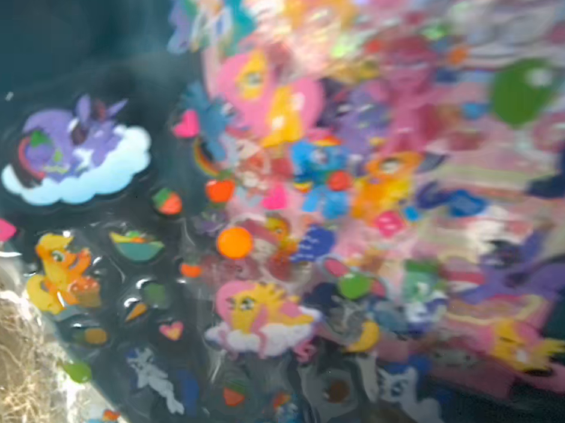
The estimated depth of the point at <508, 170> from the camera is 106 millimetres.
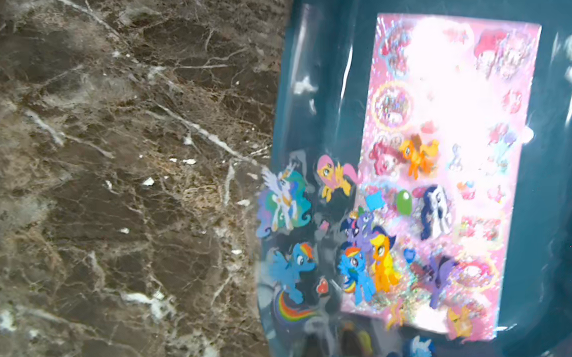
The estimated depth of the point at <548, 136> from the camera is 164 millimetres.
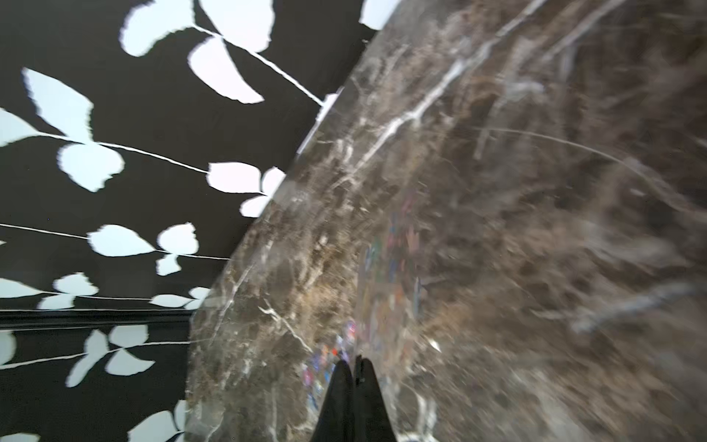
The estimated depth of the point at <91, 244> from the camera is 458 millimetres.
